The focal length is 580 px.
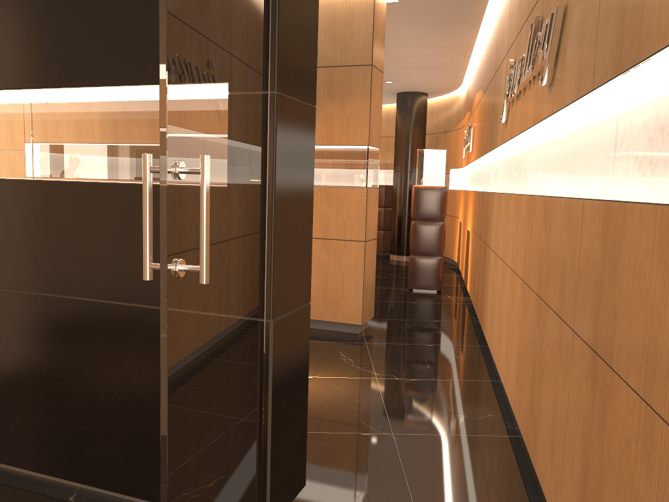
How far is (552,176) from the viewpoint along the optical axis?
2818 millimetres

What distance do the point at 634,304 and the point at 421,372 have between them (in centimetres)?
313

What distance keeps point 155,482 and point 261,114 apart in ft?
5.45

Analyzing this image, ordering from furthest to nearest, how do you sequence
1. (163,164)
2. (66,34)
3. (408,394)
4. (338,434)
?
(408,394)
(338,434)
(66,34)
(163,164)

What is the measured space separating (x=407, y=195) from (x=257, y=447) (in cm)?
954

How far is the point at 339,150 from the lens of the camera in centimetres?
563

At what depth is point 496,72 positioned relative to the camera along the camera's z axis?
5538 millimetres

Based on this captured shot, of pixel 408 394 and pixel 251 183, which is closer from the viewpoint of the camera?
pixel 251 183

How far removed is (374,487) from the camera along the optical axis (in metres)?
2.85

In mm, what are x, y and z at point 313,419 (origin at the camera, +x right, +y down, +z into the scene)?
(-130, 1060, 3652)

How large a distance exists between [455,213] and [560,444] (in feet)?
29.3

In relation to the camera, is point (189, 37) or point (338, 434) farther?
point (338, 434)

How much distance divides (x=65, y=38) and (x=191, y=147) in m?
1.41

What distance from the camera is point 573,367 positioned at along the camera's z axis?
2.24 m

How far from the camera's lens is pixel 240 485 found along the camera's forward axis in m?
2.05

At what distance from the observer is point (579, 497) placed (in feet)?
6.80

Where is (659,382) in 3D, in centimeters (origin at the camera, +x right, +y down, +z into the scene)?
(80, 32, 143)

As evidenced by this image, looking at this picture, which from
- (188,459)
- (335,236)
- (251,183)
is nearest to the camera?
(188,459)

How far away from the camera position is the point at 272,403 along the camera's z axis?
2328 millimetres

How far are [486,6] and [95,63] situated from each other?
4.58 meters

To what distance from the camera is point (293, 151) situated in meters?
2.35

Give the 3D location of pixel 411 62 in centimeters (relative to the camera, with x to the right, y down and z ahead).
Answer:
(115, -280, 860)

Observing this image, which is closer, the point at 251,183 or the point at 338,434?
the point at 251,183
